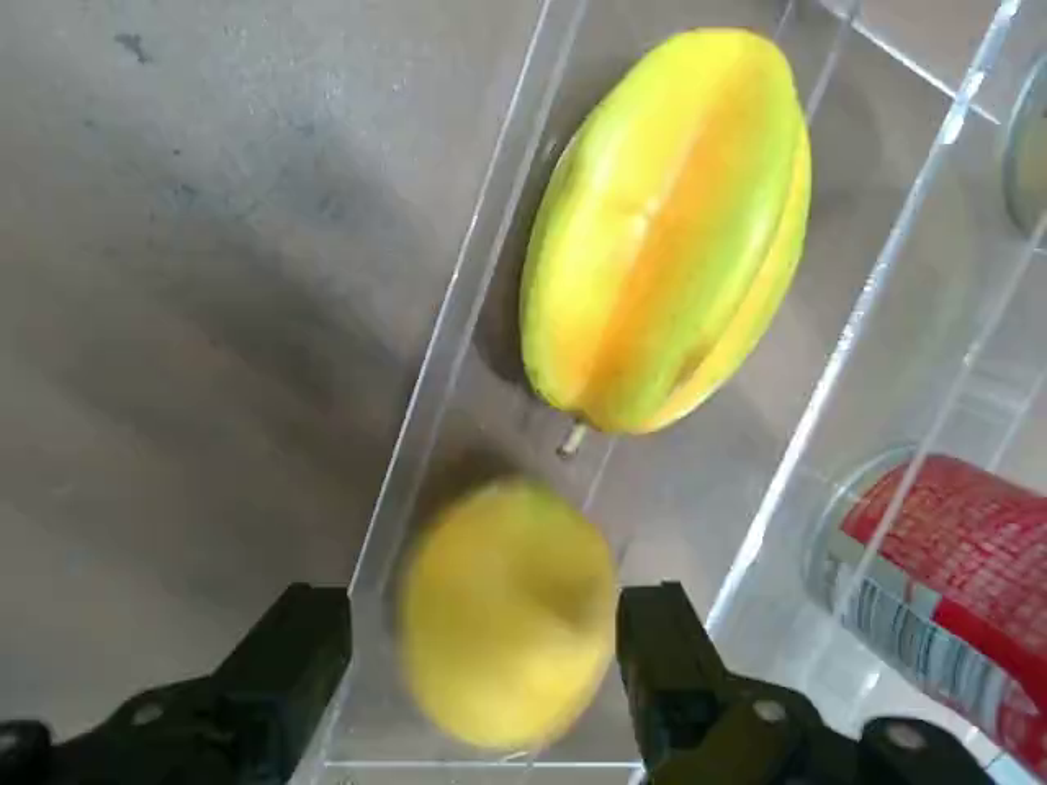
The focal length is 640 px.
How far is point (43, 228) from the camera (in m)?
0.151
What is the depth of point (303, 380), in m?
0.183
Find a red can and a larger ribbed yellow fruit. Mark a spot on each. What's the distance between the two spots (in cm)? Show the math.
Red can: pixel (951, 601), depth ≈ 12.8 cm
Larger ribbed yellow fruit: pixel (666, 236), depth ≈ 14.3 cm
Offset across the image ≈ 9.5 cm
Depth offset = 14.3 - 12.8 = 1.5 cm
Straight-line distance = sqrt(offset across the image^2 + depth offset^2) = sqrt(9.5^2 + 1.5^2) = 9.6 cm
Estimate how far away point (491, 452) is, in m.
0.210
